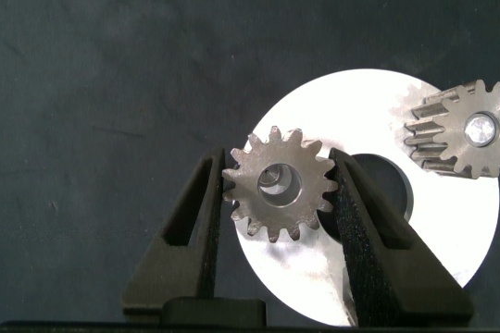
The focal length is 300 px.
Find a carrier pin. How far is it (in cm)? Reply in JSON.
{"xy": [481, 129], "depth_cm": 13.0}
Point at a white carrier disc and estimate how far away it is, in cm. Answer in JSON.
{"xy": [442, 235], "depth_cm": 15.5}
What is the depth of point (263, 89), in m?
0.16
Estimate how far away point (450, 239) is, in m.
0.16
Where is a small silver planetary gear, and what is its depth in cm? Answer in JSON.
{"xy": [281, 185], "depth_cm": 11.7}
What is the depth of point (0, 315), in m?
0.17
